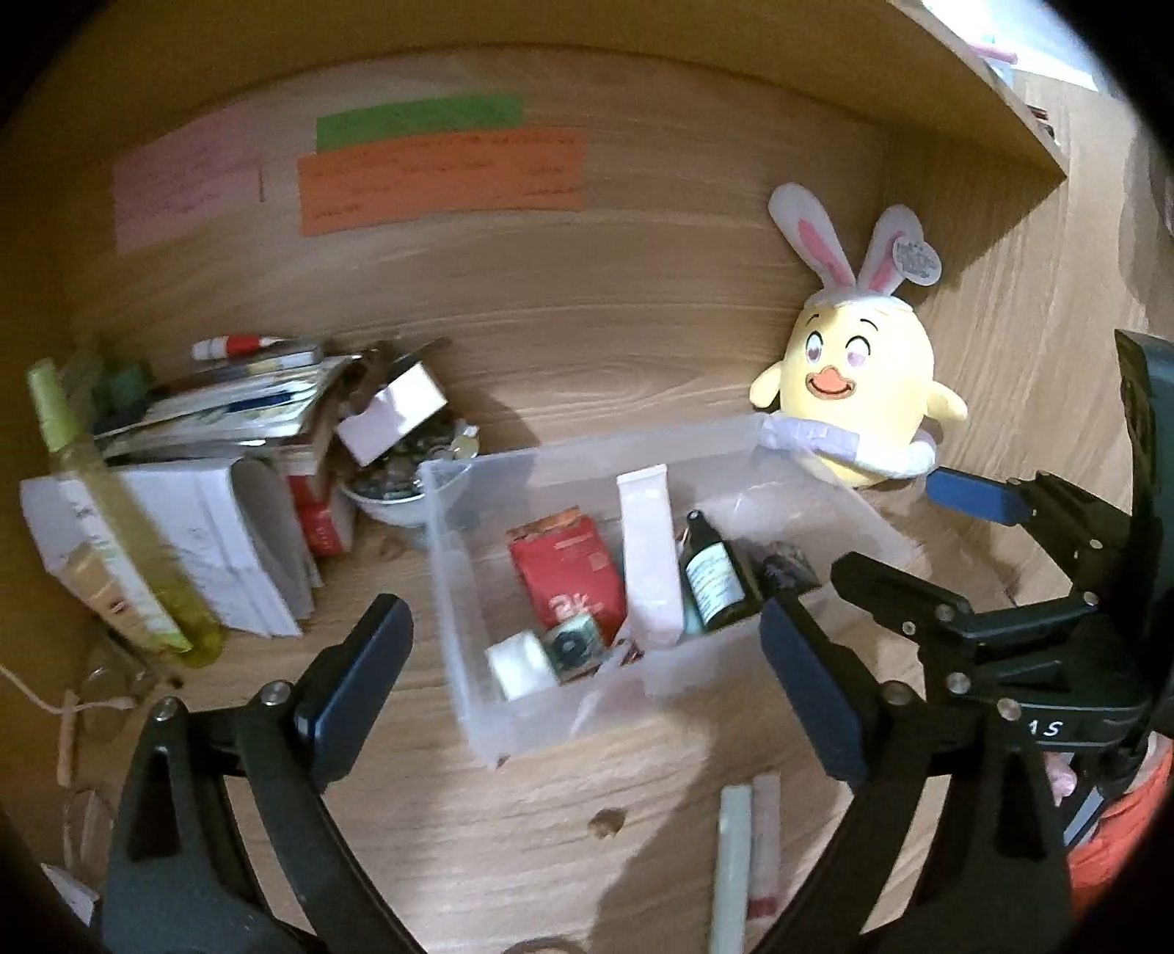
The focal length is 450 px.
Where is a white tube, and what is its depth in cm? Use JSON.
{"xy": [650, 543], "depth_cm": 26.4}
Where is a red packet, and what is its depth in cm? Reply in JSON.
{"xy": [565, 573], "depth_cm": 26.5}
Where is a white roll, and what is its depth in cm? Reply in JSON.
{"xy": [517, 664], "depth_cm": 19.7}
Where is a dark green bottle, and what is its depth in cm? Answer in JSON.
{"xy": [712, 579], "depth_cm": 24.5}
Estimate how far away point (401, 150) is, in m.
0.230
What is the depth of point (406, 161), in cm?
23.6
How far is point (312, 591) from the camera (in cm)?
26.7
